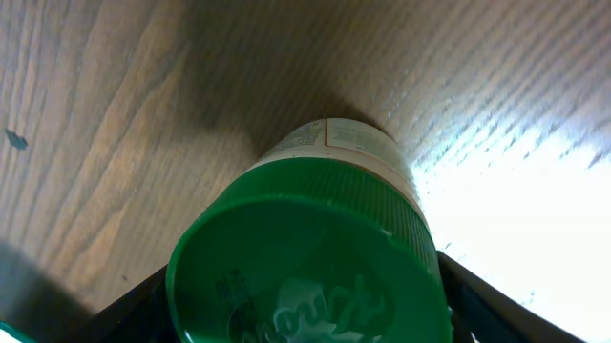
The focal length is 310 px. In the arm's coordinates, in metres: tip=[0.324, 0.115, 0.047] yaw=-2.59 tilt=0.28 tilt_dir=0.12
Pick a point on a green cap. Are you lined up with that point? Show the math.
Green cap: at (302, 266)
Where the gripper would land: (335, 205)
Offset right in the image ~ 0.007 m (as if seen from straight overhead; perspective puts the point's pixel left of the landing spot)
Offset up in the image ~ 0.023 m (as if seen from straight overhead; perspective puts the point's pixel below the landing spot)
Image right, in the arm's axes = (cos(yaw), sin(yaw)) = (cos(-2.59), sin(-2.59)) = (-0.852, -0.524)
Image up, in the arm's axes = (-sin(yaw), cos(yaw)) = (0.524, -0.852)
Move = offset right * image right + offset up * image up = 0.007 * (-0.852, -0.524) + 0.023 * (0.524, -0.852) = (0.006, -0.023) m
Goal = tip + move = (0.324, 0.115) + (0.006, -0.023) = (0.330, 0.092) m
Distance to move = sqrt(0.006**2 + (-0.023)**2) = 0.024 m
Lined up (within 0.02 m)? 0.024 >= 0.02, so no
